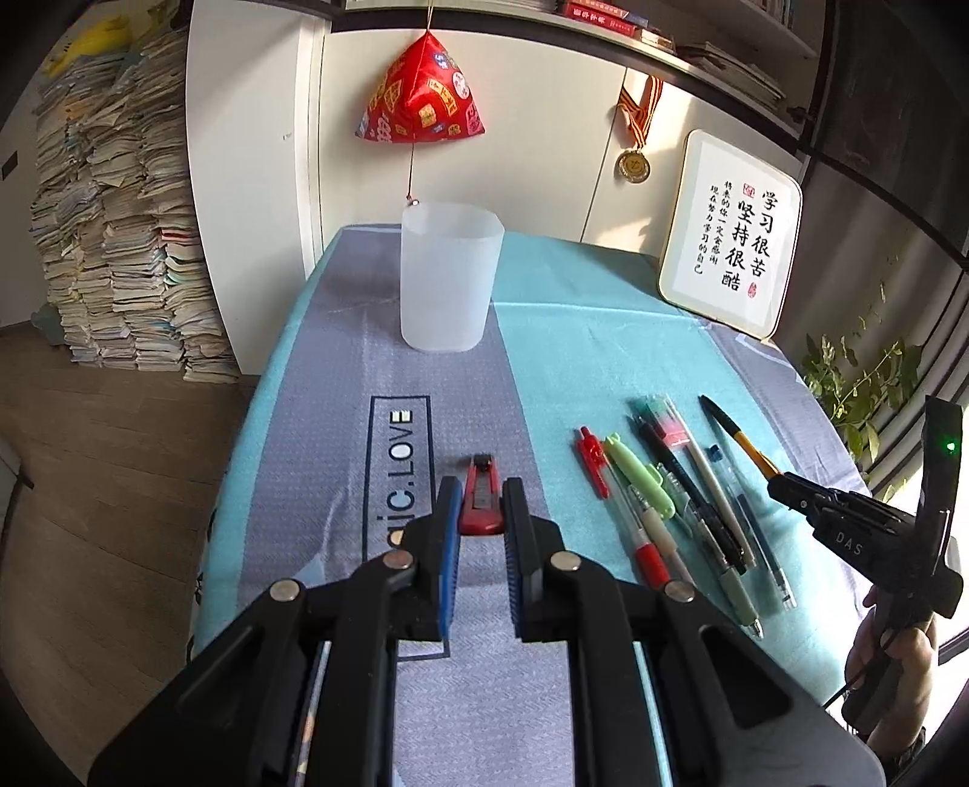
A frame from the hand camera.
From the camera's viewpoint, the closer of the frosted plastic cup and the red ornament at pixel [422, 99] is the frosted plastic cup.
